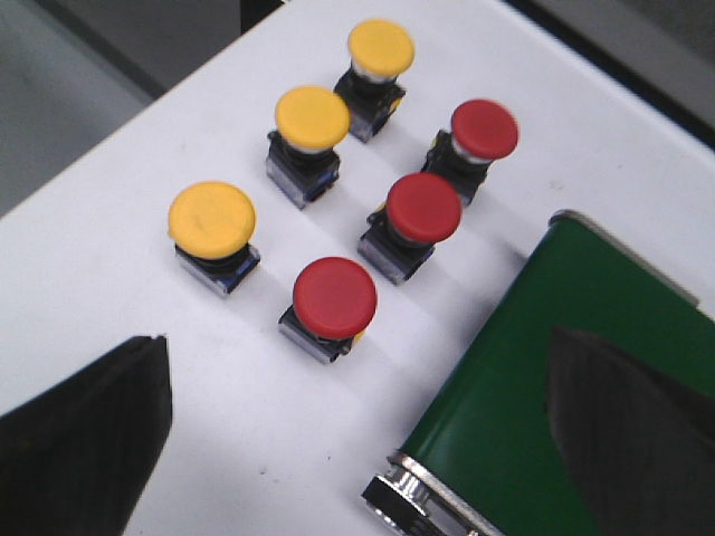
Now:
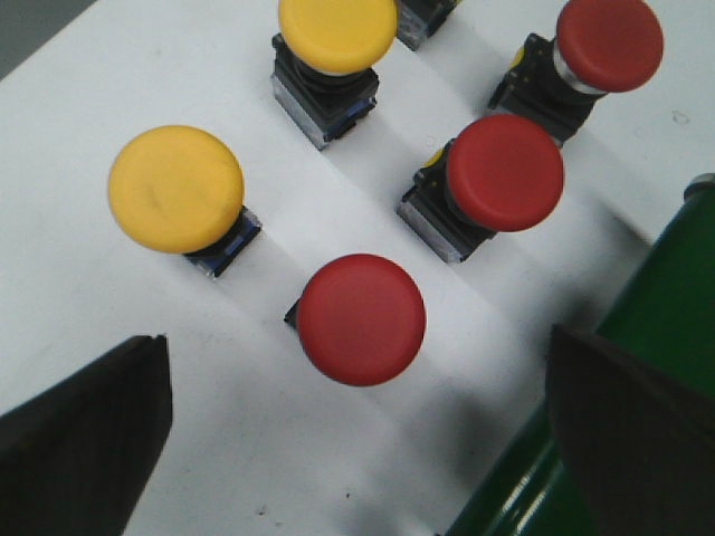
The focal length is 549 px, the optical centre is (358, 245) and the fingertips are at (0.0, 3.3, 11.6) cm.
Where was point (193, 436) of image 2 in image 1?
[209, 414]
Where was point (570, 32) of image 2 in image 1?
[458, 123]
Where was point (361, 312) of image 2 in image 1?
[334, 290]
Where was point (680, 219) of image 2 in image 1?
[545, 239]
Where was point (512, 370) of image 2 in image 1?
[446, 361]
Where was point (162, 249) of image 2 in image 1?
[202, 256]
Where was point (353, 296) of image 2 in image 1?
[329, 281]
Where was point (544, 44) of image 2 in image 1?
[448, 136]
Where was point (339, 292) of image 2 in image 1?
[319, 278]
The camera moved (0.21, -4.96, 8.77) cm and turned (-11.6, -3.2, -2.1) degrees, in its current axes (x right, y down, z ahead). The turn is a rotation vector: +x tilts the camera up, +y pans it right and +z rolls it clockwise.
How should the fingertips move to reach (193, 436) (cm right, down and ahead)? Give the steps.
In image 1: (209, 414)
Lens distortion: small
With the camera's turn undone = (209, 414) rotated by (11.6, 3.2, 2.1) degrees = (243, 292)
Disparity in y = 292 − 436 = -144 px
Pixels from centre = 292 − 245 = 47 px
Depth = (focal length × move down − pixels from centre × move ahead) ÷ disparity = (549 × (-4.96) − 47 × 8.77) ÷ (-144) = (-2723.04 − 412.19) ÷ (-144) = -3135.23 ÷ (-144) = 21.8 cm
Right of the camera = (x − centre x) × depth ÷ focal length = (193 − 358) × 21.8 ÷ 549 = -6.6 cm
Down from the camera = (y − centre y) × depth ÷ focal length = (436 − 245) × 21.8 ÷ 549 = 7.6 cm
From the fingertips = (right, down, depth) − fingertips = (-6.6, 7.6, 21.8) − (0.0, 3.3, 11.6) = (-6.6, 4.3, 10.2) cm
Would the fingertips close on that exact spot? no
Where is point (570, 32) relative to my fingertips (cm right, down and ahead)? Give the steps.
In image 1: (458, 123)
Lens distortion: small
With the camera's turn undone = (458, 123) rotated by (11.6, 3.2, 2.1) degrees = (505, 1)
Disparity in x = 505 − 570 = -65 px
Pixels from centre = 505 − 358 = 147 px
Depth = (focal length × move right − pixels from centre × move ahead) ÷ disparity = (549 × 0.21 − 147 × 8.77) ÷ (-65) = (115.29 − 1289.19) ÷ (-65) = -1173.9 ÷ (-65) = 18.1 cm
Right of the camera = (x − centre x) × depth ÷ focal length = (570 − 358) × 18.1 ÷ 549 = 7.0 cm
Down from the camera = (y − centre y) × depth ÷ focal length = (32 − 245) × 18.1 ÷ 549 = -7.0 cm
From the fingertips = (right, down, depth) − fingertips = (7.0, -7.0, 18.1) − (0.0, 3.3, 11.6) = (7.0, -10.3, 6.5) cm
Would the fingertips close on that exact spot? no
